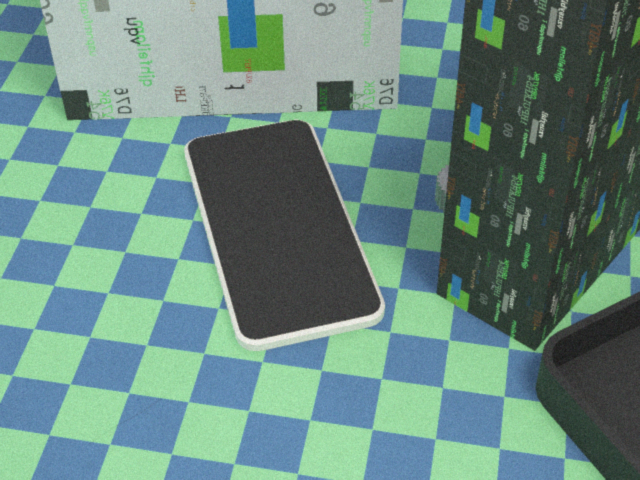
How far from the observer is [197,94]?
675 millimetres

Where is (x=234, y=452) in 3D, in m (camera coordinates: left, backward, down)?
(0.039, -0.523, 0.098)

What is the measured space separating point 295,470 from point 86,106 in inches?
10.93

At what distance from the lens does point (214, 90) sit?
673mm

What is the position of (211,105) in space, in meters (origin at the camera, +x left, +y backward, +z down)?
(0.065, -0.682, -0.081)

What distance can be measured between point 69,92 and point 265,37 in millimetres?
123

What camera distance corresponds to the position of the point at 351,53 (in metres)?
0.66

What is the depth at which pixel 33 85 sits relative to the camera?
0.71 meters

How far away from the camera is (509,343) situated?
1.854 ft

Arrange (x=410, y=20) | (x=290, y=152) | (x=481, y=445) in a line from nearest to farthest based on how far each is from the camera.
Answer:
(x=481, y=445), (x=290, y=152), (x=410, y=20)

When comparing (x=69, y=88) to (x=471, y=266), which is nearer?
(x=471, y=266)

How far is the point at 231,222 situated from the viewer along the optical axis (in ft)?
2.01

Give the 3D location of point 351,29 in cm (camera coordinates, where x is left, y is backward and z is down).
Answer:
(-1.8, -64.6, -12.0)

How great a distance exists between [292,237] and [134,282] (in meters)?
0.09

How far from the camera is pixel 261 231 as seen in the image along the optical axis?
1.997 feet

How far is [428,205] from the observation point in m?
0.63

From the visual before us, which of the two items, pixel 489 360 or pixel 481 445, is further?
pixel 489 360

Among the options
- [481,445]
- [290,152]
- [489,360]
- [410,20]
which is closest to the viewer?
[481,445]

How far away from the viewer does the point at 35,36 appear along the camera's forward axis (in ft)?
2.44

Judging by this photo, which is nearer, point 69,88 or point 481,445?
point 481,445

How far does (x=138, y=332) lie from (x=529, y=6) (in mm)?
259

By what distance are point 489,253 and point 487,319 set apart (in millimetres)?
46

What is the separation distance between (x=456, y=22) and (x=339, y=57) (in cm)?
12.7
